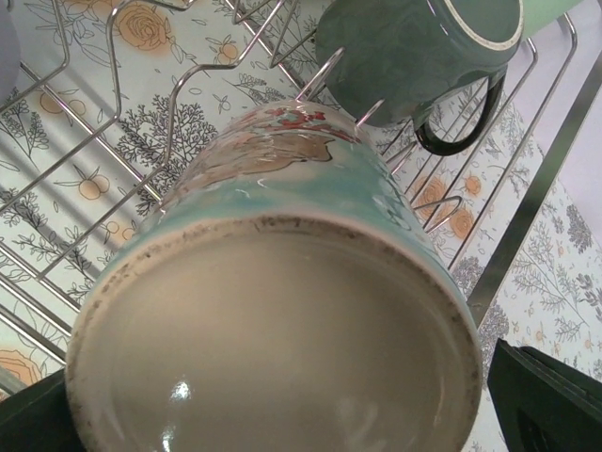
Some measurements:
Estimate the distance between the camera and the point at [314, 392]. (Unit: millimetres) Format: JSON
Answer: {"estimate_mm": 76}
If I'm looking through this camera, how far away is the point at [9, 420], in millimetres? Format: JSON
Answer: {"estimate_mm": 64}
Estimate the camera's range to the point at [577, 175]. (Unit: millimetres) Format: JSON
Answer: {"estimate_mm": 412}
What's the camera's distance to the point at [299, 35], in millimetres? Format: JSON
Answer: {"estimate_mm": 285}
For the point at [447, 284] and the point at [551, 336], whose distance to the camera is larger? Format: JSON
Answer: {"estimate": "point at [551, 336]"}
